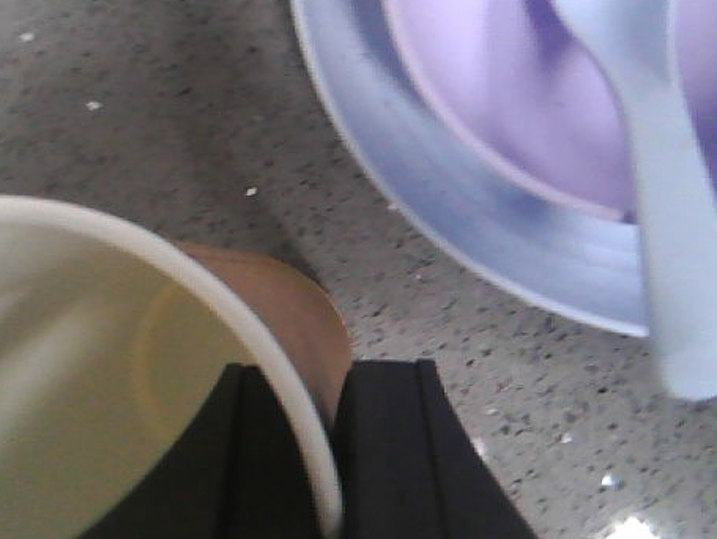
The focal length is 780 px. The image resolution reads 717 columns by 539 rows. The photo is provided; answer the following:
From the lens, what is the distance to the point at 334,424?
9.3cm

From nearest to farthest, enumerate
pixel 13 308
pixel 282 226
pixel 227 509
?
pixel 227 509 → pixel 13 308 → pixel 282 226

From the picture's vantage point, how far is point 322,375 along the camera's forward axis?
185 mm

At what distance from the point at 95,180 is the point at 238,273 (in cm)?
8.6

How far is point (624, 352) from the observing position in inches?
9.24

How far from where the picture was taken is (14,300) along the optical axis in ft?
0.459

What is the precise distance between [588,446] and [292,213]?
11.3cm

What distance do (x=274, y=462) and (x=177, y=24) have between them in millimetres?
203

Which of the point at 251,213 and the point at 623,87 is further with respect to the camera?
the point at 251,213

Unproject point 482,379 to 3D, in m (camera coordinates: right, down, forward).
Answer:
(0.037, 0.033, 0.239)

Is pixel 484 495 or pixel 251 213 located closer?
pixel 484 495

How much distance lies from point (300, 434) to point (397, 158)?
0.147 meters

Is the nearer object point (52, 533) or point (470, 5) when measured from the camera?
point (52, 533)

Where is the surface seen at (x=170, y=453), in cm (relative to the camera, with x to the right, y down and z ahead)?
(-2.0, 2.0, 8.4)

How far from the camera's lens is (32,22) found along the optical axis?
0.849ft

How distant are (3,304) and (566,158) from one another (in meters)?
0.140

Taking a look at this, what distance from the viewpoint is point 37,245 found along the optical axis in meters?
0.112

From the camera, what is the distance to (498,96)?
0.217 meters

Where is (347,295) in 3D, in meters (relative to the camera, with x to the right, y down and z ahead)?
(-0.003, 0.008, 0.244)

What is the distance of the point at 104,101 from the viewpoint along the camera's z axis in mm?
255

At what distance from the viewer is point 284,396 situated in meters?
0.085

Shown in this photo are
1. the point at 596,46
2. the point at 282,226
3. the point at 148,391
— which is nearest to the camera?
the point at 148,391

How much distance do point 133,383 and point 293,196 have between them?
0.306ft
